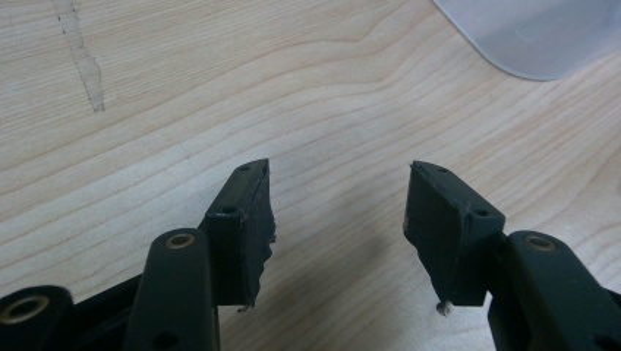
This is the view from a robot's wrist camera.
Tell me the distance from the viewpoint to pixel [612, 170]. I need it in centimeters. Estimated at 13.1cm.
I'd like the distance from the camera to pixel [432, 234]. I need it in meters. 0.086m.
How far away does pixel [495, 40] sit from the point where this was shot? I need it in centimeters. Pixel [495, 40] sits about 15.5cm away.
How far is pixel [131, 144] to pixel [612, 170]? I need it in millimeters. Around 202mm.
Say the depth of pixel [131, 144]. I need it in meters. Looks like 0.134m.
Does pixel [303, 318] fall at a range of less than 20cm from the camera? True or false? True.
